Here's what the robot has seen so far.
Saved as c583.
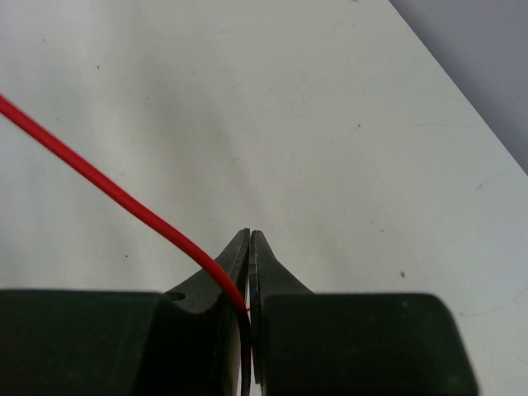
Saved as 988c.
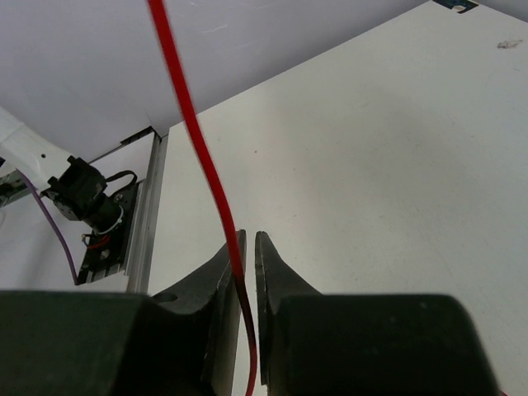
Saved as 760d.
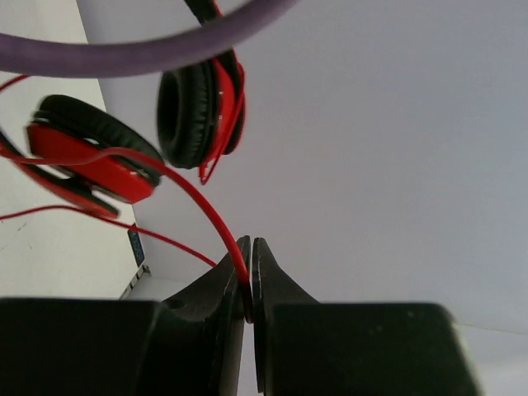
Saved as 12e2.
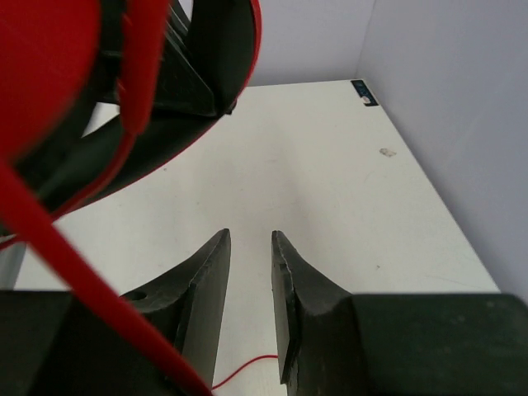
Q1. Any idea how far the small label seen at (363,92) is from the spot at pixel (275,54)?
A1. 23.2 centimeters

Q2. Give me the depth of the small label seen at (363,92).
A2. 78.0 centimeters

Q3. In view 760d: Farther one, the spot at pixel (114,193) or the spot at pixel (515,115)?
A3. The spot at pixel (515,115)

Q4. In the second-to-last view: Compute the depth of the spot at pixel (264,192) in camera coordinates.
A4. 62.0 centimeters

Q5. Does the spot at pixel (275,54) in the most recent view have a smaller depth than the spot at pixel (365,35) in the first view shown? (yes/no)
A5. No

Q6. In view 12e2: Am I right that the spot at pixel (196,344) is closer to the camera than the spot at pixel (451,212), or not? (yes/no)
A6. Yes

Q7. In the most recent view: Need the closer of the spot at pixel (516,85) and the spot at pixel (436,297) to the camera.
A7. The spot at pixel (436,297)

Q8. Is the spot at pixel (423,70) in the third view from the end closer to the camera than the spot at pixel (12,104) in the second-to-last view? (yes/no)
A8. No

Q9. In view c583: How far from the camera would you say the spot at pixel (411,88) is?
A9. 47.3 centimeters

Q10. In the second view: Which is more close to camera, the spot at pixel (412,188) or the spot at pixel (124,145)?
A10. The spot at pixel (412,188)

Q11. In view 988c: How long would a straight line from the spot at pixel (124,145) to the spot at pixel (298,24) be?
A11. 53.0 centimeters

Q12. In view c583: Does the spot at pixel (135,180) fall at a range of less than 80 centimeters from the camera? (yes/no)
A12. Yes

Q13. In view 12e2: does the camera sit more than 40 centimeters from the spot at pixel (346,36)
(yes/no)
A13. Yes

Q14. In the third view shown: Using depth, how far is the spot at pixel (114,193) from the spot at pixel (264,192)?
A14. 42.2 centimeters

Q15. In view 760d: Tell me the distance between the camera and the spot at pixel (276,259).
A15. 71.3 centimeters

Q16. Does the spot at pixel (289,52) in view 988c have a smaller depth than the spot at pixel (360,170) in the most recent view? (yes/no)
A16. No

